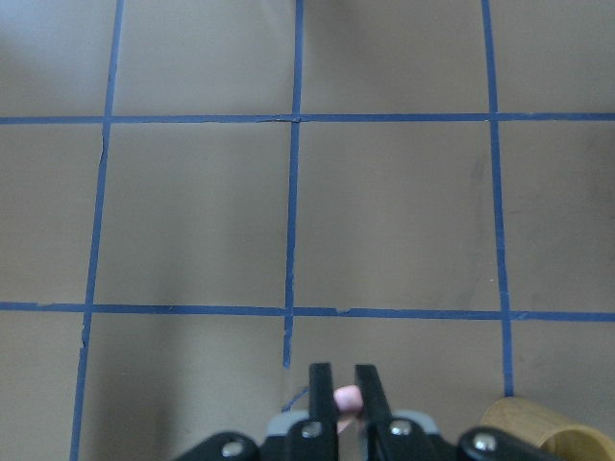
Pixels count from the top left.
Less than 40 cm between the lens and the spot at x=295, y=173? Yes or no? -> No
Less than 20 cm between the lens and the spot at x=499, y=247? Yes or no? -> No
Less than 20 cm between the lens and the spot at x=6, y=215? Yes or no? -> No
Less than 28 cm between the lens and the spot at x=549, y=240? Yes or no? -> No
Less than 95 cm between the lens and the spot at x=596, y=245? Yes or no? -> Yes
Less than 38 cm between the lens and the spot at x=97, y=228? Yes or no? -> No
